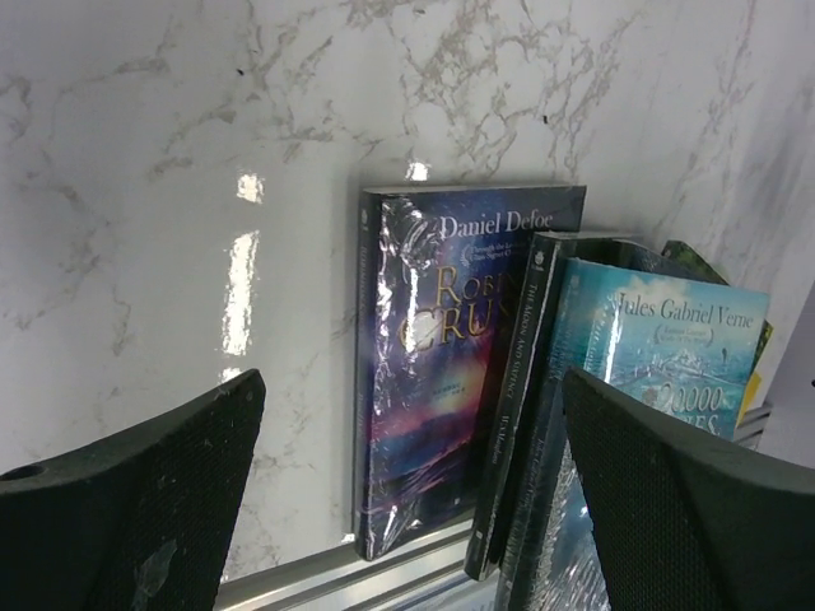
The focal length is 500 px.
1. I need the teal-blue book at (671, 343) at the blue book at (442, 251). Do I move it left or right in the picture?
left
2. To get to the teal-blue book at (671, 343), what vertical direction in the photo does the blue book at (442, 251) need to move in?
down
